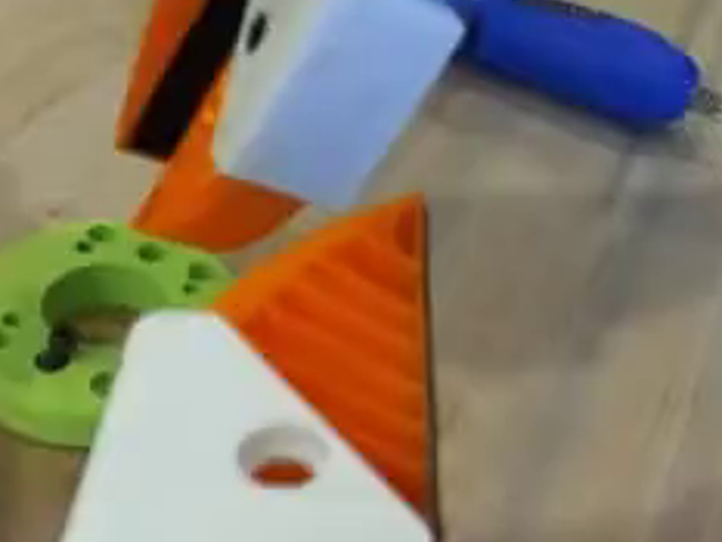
[request] I want to know how far pixel 704,404 is from the camera.
[reply] 0.39 meters.
[request] Estimate how far from the lens pixel 299,147 is.
[reply] 0.24 meters.
[request] What's the range from the camera to pixel 419,134?
[reply] 0.50 meters.
[request] Please compute the straight-line distance between pixel 85,397 and pixel 704,404.
[reply] 0.21 meters.
[request] Hey, which is nearer the camera, pixel 85,397 or pixel 196,524?
[reply] Pixel 196,524.
[request] Please tell me the depth of pixel 550,500 as seen from the camera.
[reply] 0.35 meters.
[request] distance from camera to pixel 292,85?
[reply] 0.23 meters.
